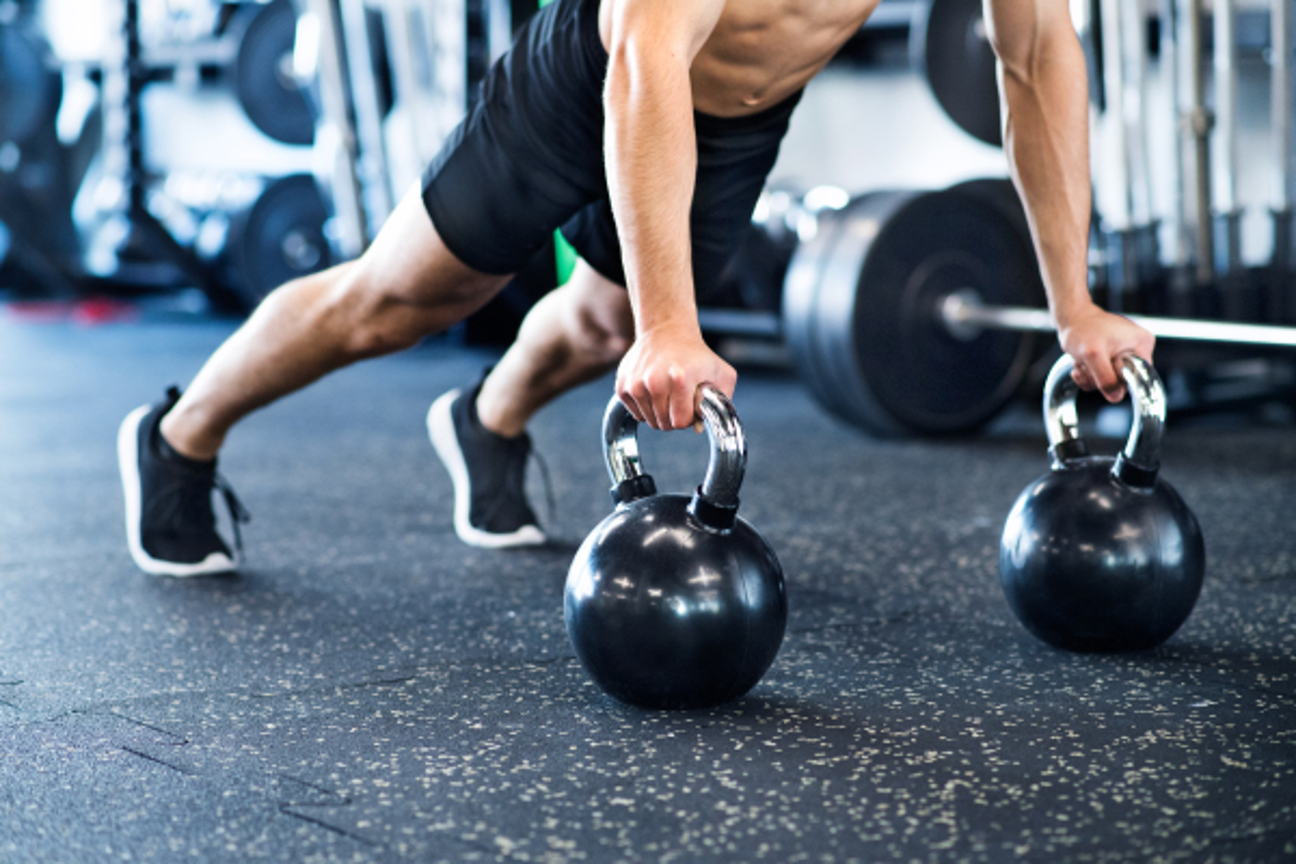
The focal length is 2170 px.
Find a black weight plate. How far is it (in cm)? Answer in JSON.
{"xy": [908, 320], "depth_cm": 385.8}
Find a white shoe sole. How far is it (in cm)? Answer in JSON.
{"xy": [135, 510], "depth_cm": 279.1}
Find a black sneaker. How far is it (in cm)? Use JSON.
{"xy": [171, 502], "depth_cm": 277.6}
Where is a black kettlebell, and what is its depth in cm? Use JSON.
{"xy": [677, 579], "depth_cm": 212.0}
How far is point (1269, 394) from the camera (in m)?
4.18
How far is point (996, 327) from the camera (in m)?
3.93
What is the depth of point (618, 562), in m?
2.15
